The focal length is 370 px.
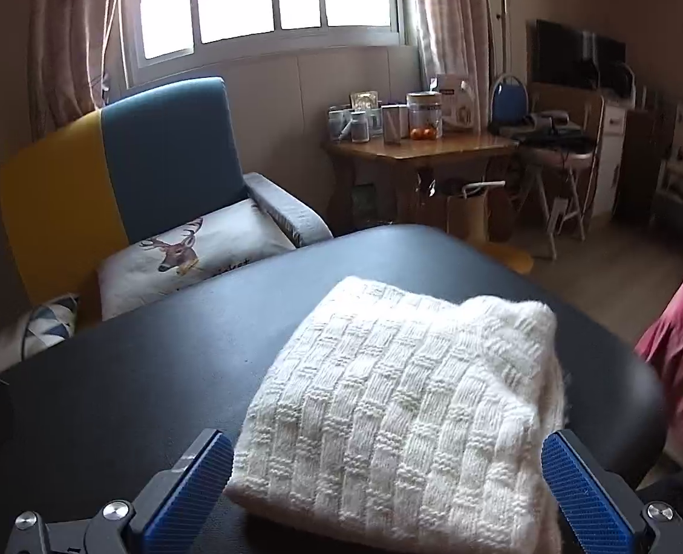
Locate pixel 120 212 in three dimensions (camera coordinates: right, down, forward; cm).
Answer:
(-61.1, -19.0, 89.6)

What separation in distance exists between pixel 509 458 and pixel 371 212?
1326 millimetres

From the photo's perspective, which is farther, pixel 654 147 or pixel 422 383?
pixel 654 147

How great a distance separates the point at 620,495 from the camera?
0.059 m

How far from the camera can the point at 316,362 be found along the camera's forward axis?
0.277 metres

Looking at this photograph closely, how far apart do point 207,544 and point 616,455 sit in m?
0.355

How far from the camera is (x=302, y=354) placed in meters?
0.292

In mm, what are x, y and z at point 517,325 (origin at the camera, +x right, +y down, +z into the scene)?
(138, 36, 270)

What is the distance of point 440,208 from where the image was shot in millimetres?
1150

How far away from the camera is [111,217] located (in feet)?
2.905

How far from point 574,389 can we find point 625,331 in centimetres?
103.1

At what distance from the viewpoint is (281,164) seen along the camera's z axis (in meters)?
1.344

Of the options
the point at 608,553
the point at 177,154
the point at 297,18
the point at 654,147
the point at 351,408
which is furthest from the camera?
the point at 654,147

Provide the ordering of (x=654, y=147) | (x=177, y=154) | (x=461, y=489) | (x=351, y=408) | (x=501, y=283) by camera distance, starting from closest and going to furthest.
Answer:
(x=461, y=489) → (x=351, y=408) → (x=501, y=283) → (x=177, y=154) → (x=654, y=147)

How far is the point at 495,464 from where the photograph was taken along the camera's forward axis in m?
0.169

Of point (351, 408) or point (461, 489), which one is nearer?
point (461, 489)

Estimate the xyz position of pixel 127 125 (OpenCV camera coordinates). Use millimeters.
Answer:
(-601, -434, 859)

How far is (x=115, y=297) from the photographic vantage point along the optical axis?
0.760 meters

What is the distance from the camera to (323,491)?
197 millimetres

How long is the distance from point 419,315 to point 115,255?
89.0 cm

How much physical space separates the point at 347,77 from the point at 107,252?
3.435ft

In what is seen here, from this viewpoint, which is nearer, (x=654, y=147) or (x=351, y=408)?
(x=351, y=408)

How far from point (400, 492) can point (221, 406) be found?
22.6 cm
